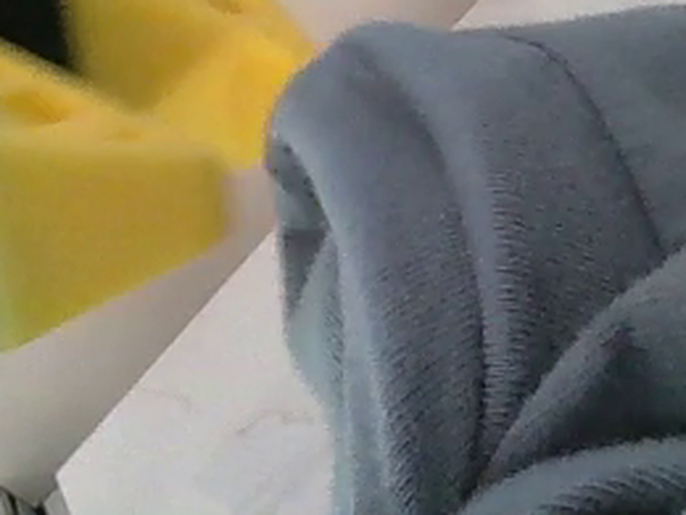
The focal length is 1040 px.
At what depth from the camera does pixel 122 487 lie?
25.73 inches

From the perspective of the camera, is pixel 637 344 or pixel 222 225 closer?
pixel 637 344

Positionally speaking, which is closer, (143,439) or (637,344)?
(637,344)

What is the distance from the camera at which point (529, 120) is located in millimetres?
94

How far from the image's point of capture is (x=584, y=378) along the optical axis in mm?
77

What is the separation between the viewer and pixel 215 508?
1.880 feet

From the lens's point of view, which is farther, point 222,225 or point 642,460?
point 222,225

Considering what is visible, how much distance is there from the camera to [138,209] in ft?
0.493

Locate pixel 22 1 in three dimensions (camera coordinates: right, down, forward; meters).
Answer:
(-0.064, -0.051, 0.211)

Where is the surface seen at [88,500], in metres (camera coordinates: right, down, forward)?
(-0.158, 0.152, 0.672)

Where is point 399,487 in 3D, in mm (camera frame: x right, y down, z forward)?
(4, 17, 76)

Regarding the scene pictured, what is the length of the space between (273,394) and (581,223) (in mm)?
528

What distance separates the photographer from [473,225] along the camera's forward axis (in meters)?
0.086

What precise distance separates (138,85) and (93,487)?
0.517m

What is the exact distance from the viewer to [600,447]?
0.075m

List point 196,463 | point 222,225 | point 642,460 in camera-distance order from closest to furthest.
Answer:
point 642,460 → point 222,225 → point 196,463

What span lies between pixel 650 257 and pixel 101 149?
0.086 metres

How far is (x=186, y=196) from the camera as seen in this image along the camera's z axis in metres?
0.153

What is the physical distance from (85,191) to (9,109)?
0.72 inches

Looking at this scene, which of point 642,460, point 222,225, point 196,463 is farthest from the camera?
point 196,463

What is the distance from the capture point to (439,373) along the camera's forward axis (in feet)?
0.262

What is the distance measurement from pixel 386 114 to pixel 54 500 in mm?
686
